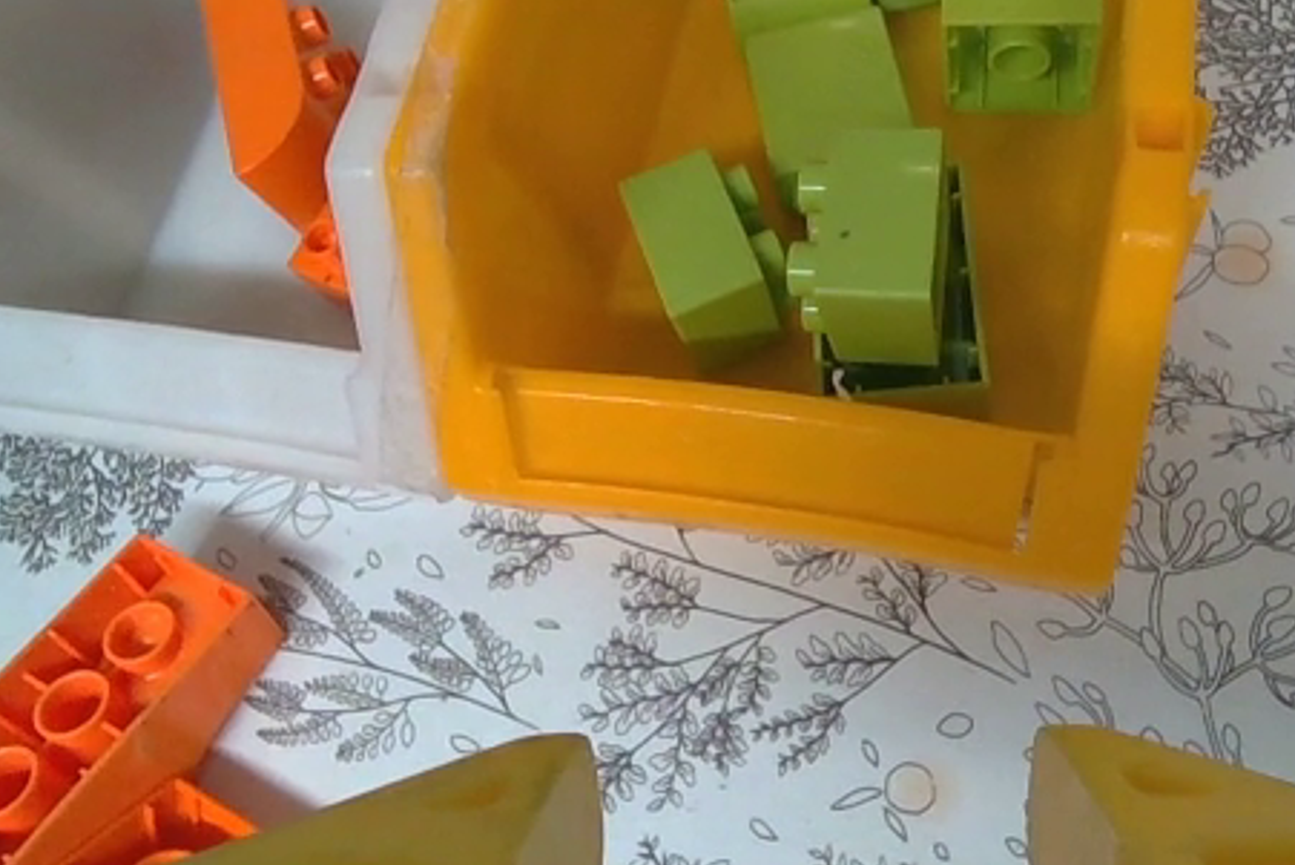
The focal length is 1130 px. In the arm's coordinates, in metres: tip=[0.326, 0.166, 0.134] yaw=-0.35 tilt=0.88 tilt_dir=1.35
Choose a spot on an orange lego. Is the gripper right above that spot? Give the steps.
Orange lego: pixel (113, 702)
Spot straight below the gripper: (921, 828)
Error right in the image ≈ -0.147 m
Error up in the image ≈ 0.024 m
Image right, in the arm's axes = (cos(yaw), sin(yaw)) = (cos(-0.35), sin(-0.35)) = (0.939, -0.343)
Image up, in the arm's axes = (-sin(yaw), cos(yaw)) = (0.343, 0.939)
Move = error right × image right + error up × image up = -0.147 × (0.939, -0.343) + 0.024 × (0.343, 0.939) = (-0.130, 0.073) m
Goal = tip + move = (0.326, 0.166) + (-0.130, 0.073) = (0.196, 0.239) m
Distance to move = √((-0.130)² + 0.073²) = 0.149 m
Lined up (within 0.02 m)? 0.149 ≥ 0.02, so no
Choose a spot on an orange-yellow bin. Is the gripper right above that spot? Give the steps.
Orange-yellow bin: pixel (584, 56)
Spot straight below the gripper: (921, 828)
Error right in the image ≈ -0.053 m
Error up in the image ≈ 0.138 m
Image right, in the arm's axes = (cos(yaw), sin(yaw)) = (cos(-0.35), sin(-0.35)) = (0.939, -0.343)
Image up, in the arm's axes = (-sin(yaw), cos(yaw)) = (0.343, 0.939)
Move = error right × image right + error up × image up = -0.053 × (0.939, -0.343) + 0.138 × (0.343, 0.939) = (-0.002, 0.148) m
Goal = tip + move = (0.326, 0.166) + (-0.002, 0.148) = (0.324, 0.314) m
Distance to move = √((-0.002)² + 0.148²) = 0.148 m
Lined up (within 0.02 m)? 0.148 ≥ 0.02, so no
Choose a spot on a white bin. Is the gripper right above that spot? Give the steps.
White bin: pixel (81, 277)
Spot straight below the gripper: (921, 828)
Error right in the image ≈ -0.181 m
Error up in the image ≈ 0.119 m
Image right, in the arm's axes = (cos(yaw), sin(yaw)) = (cos(-0.35), sin(-0.35)) = (0.939, -0.343)
Image up, in the arm's axes = (-sin(yaw), cos(yaw)) = (0.343, 0.939)
Move = error right × image right + error up × image up = -0.181 × (0.939, -0.343) + 0.119 × (0.343, 0.939) = (-0.129, 0.174) m
Goal = tip + move = (0.326, 0.166) + (-0.129, 0.174) = (0.197, 0.340) m
Distance to move = √((-0.129)² + 0.174²) = 0.217 m
Lined up (within 0.02 m)? 0.217 ≥ 0.02, so no
